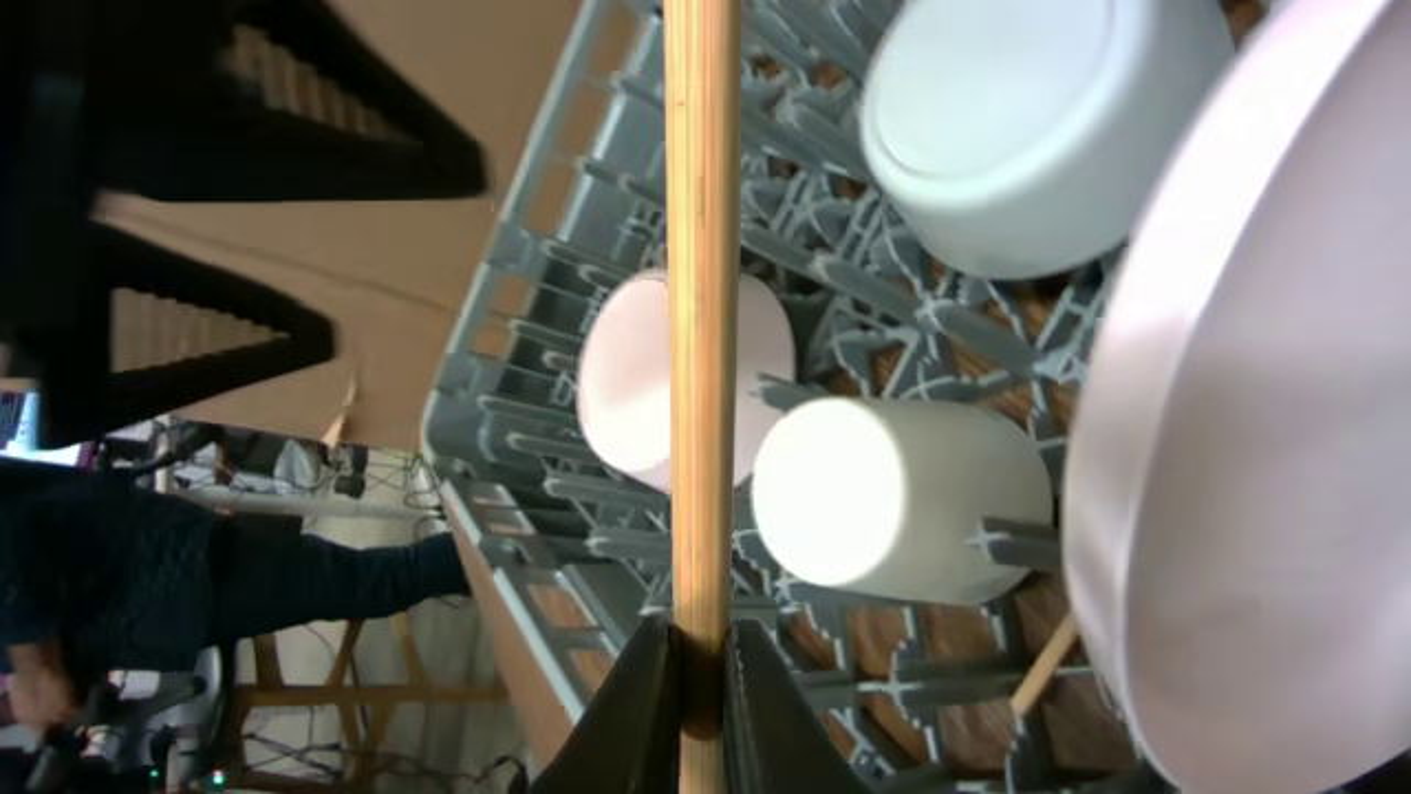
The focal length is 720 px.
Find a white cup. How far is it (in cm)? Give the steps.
Position in the image: (885, 475)
Edges: (892, 596), (911, 402)
Apparent size = √((911 - 892)² + (596 - 402)²) = 195 px
Real size ≈ 5.9 cm
Depth = focal length · real size / apparent size = 720 · 5.9 / 195 = 21.8 cm
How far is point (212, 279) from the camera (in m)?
0.21
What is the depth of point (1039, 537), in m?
0.22
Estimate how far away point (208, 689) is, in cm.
150.4
